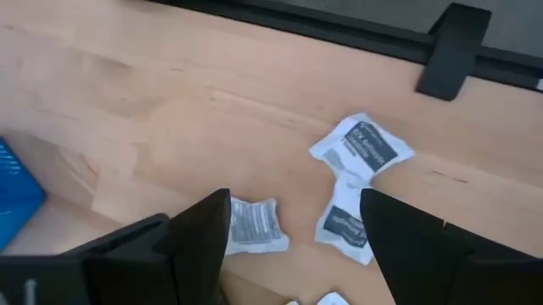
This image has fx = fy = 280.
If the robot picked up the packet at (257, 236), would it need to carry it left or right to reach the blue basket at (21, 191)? left
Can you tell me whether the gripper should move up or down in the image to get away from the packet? up
